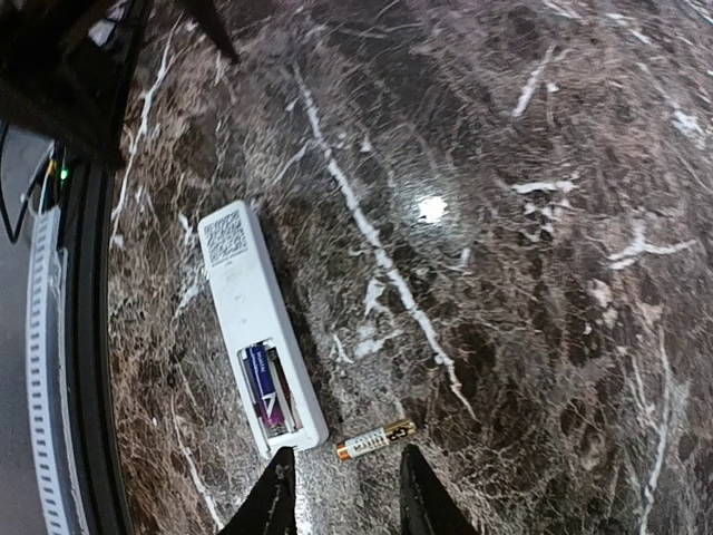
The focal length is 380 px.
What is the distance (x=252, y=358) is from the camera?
0.193m

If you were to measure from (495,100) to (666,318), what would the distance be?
17.5cm

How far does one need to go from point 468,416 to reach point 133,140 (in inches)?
13.54

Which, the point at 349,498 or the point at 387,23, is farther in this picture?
the point at 387,23

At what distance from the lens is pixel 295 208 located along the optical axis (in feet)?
0.780

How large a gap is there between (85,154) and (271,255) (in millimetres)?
128

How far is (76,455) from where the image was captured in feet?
0.753

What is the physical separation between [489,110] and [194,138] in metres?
0.222

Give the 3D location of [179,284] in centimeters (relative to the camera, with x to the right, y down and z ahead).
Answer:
(-11.4, 1.1, 24.4)

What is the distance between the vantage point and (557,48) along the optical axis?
0.226 meters

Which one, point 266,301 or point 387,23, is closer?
point 266,301

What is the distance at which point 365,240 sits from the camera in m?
0.221

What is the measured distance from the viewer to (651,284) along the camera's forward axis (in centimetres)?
17.3

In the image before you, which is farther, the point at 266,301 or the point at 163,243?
the point at 163,243

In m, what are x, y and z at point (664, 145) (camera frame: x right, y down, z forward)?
(0.218, -0.084, 0.189)

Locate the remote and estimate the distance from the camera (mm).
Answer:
(252, 301), 204 mm

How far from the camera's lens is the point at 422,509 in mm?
64

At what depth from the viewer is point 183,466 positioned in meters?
0.210
